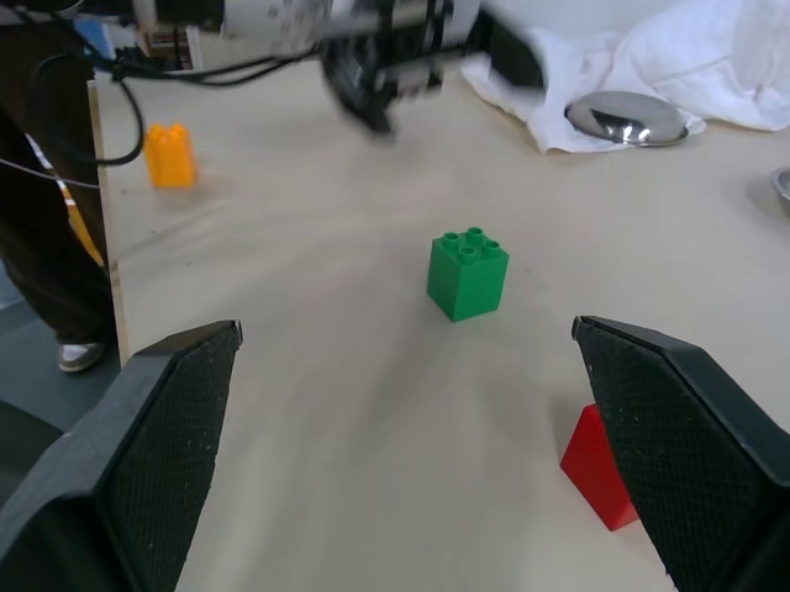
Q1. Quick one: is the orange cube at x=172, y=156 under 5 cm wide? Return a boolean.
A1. true

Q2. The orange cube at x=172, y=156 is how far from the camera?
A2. 39 cm

